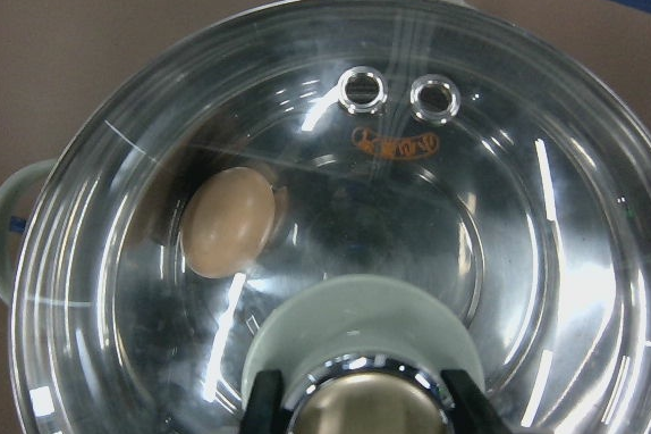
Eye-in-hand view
true width of the egg - 1.6 in
